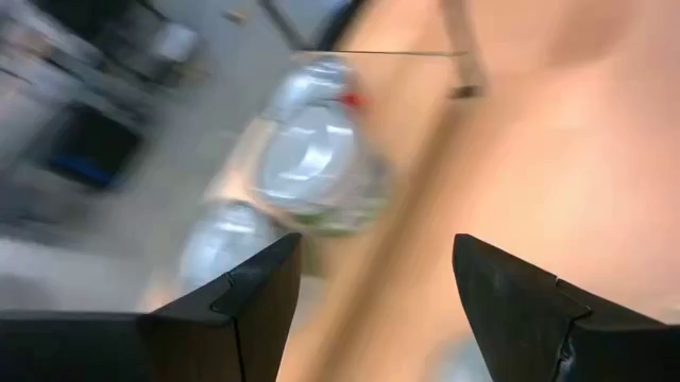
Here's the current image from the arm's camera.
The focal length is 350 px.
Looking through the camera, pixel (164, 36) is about 289 centimetres away.
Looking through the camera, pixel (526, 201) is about 24 centimetres away.
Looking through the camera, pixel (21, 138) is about 224 centimetres away.
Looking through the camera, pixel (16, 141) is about 222 centimetres away.
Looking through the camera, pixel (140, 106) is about 282 centimetres away.
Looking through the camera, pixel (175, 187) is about 216 centimetres away.
